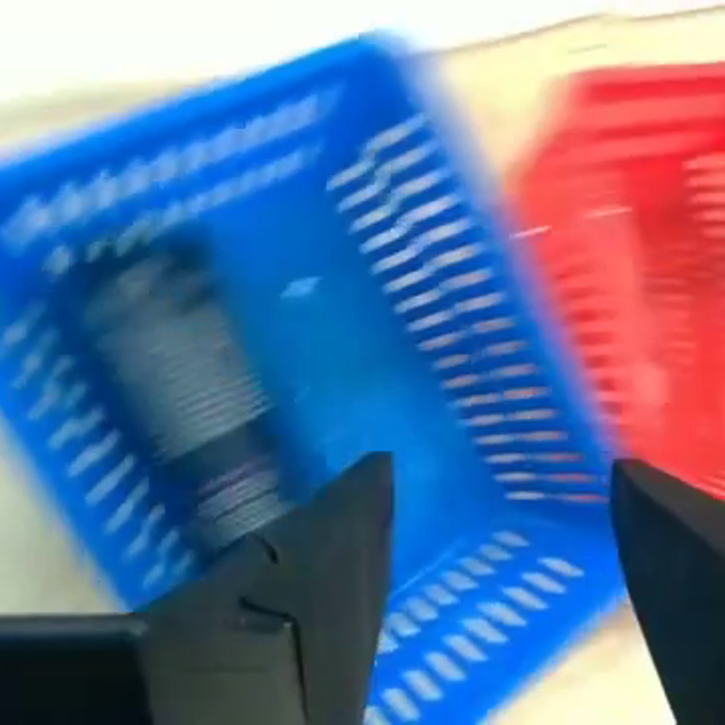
gripper move toward the red basket @ (705, 242): right by 9.6 cm / up by 1.3 cm / forward by 17.1 cm
gripper move toward the blue basket @ (299, 168): left by 5.3 cm / up by 4.6 cm / forward by 10.3 cm
